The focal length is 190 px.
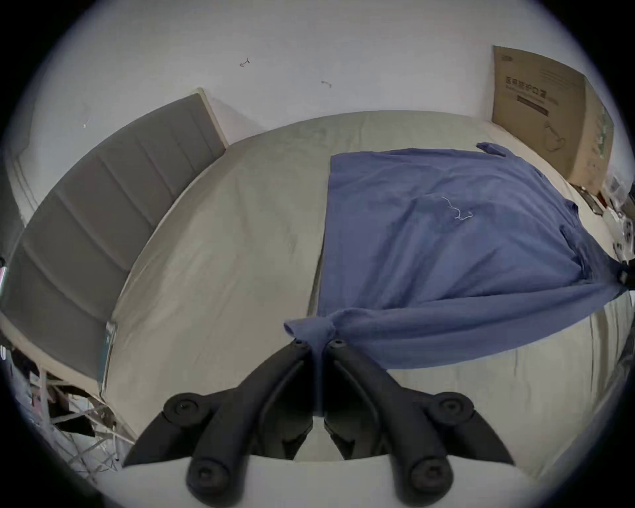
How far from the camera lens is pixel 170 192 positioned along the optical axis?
1.620 feet

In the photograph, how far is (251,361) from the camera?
166 millimetres

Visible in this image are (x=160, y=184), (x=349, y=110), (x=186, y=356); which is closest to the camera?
(x=186, y=356)

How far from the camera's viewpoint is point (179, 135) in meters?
0.499

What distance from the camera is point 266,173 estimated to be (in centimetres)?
42.4

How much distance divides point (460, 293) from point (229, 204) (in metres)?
0.430

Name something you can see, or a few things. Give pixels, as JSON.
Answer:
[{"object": "grey padded headboard", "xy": [103, 205]}]

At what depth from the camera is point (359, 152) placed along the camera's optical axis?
38.2cm

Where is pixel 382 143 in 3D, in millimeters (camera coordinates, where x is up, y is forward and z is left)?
(284, 406, -163)

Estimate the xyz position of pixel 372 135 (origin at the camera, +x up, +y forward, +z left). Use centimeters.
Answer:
(34.4, 45.6, -15.8)

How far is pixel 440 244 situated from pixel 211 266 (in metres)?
0.323

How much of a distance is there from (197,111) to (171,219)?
1.897 ft

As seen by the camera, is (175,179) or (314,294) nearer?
(314,294)

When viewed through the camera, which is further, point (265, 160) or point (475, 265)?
point (265, 160)

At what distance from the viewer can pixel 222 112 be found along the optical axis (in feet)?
2.300

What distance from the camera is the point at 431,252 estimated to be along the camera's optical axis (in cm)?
18.8

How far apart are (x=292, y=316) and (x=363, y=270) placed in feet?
0.295

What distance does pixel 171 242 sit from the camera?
35.0cm
